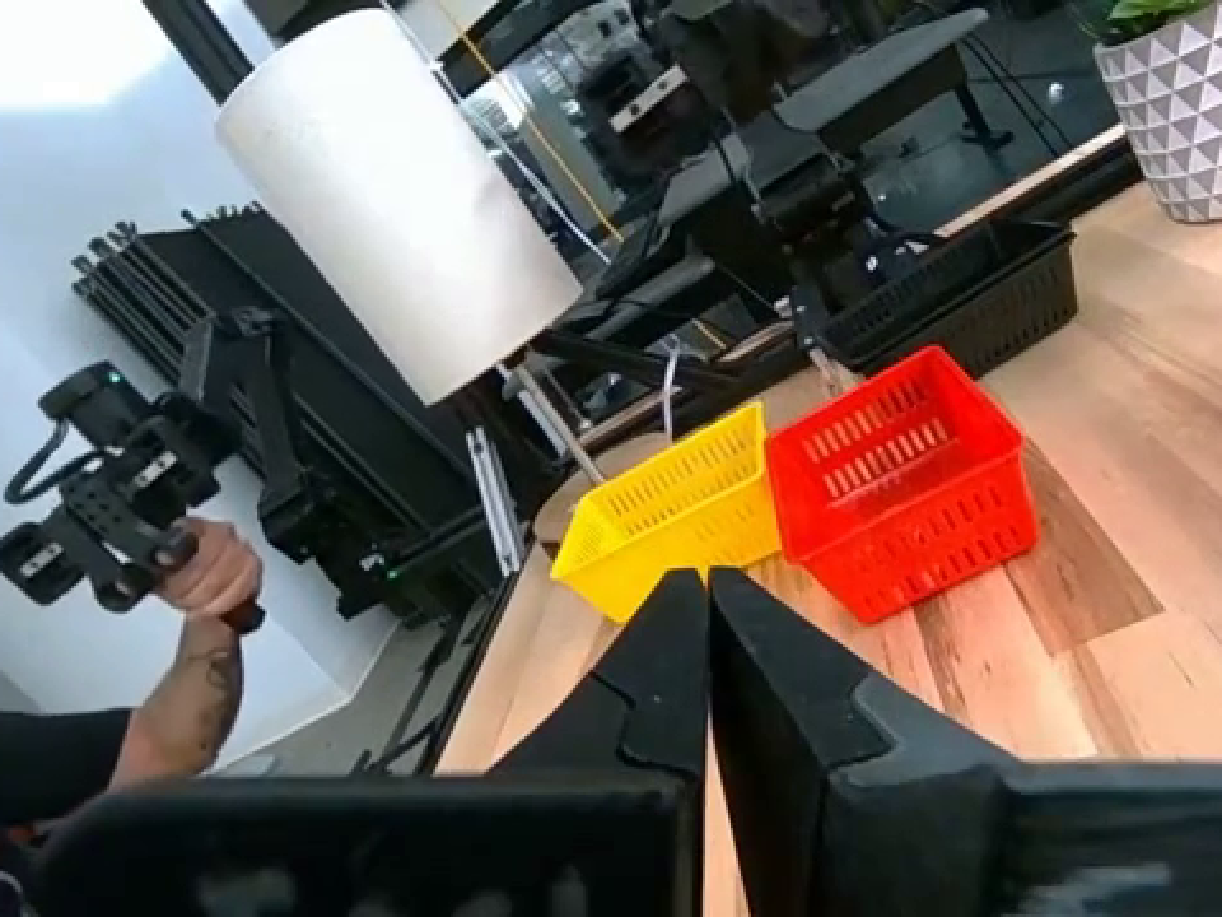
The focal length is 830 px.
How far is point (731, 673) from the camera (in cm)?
8.6
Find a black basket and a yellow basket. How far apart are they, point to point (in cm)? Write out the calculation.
Black basket: pixel (983, 301), depth ≈ 50.4 cm
Yellow basket: pixel (640, 538), depth ≈ 49.2 cm
Difference across the image ≈ 25.3 cm
Depth difference = 50.4 - 49.2 = 1.2 cm
Total distance = sqrt(difference across the image^2 + depth difference^2) = sqrt(25.3^2 + 1.2^2) = 25.3 cm
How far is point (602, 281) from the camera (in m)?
1.32
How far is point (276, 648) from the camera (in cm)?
323.3
